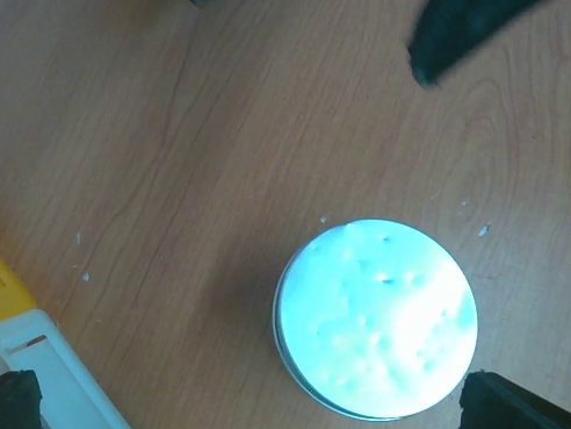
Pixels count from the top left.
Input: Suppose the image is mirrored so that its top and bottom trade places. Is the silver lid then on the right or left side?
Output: right
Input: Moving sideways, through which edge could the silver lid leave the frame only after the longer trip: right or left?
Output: left
